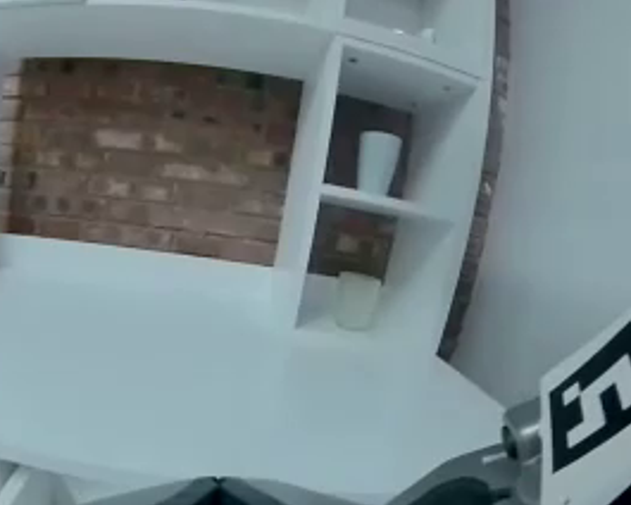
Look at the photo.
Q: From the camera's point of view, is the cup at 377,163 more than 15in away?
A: yes
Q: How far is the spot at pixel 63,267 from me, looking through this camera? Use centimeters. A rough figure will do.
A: approximately 70cm
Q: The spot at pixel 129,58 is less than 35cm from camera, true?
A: no
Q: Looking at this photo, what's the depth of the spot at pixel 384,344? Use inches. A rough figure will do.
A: approximately 26in
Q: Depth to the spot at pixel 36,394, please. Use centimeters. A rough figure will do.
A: approximately 26cm
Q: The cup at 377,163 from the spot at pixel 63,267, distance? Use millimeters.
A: approximately 725mm
